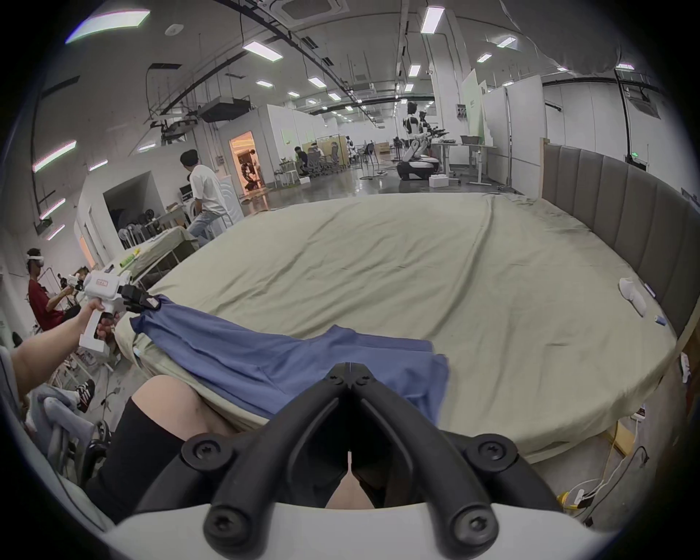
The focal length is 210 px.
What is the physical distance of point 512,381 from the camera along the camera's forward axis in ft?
0.677

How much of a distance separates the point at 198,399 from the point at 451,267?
58.0 cm

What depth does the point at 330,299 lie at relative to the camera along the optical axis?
0.414 m

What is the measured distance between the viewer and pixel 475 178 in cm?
346.0

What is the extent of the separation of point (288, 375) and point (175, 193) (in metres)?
8.226

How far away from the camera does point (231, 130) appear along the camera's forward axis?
5.565m

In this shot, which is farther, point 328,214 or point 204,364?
point 328,214

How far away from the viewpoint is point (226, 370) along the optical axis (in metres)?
0.286

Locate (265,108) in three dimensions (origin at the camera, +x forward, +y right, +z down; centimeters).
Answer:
(498.5, -283.4, -577.3)

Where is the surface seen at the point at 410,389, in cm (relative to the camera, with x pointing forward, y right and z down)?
(21.6, 7.1, 12.8)

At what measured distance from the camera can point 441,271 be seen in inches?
16.91

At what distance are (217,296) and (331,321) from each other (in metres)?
0.364

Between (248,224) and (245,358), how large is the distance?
3.373ft

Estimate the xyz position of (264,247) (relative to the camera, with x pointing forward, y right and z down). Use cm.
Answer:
(72.6, -31.8, -12.3)

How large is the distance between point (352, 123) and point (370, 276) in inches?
323.27

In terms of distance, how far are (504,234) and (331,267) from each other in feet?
1.805

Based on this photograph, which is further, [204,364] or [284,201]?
[284,201]

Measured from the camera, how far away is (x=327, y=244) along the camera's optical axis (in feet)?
2.103

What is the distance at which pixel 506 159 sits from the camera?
7.909ft

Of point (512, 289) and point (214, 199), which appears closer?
point (512, 289)

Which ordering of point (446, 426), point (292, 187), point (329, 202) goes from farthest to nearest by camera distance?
point (292, 187), point (329, 202), point (446, 426)

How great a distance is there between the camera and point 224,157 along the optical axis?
6.130 metres

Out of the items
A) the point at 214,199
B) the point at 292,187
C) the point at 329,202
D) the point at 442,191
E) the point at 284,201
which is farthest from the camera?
the point at 292,187
